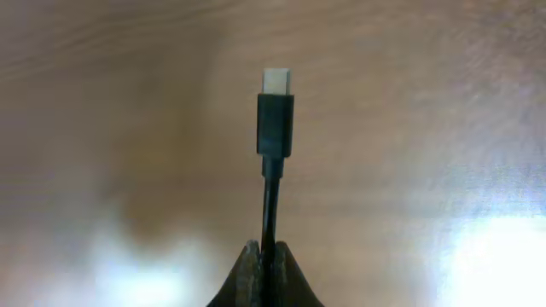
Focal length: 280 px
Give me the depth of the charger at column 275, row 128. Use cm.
8.5 cm

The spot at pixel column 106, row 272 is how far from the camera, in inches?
12.1 in

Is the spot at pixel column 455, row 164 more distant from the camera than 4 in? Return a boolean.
true

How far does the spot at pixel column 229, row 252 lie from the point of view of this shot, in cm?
24.9 cm

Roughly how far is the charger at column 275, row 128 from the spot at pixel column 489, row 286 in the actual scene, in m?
0.207 m

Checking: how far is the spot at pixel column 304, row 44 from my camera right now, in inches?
7.3 in

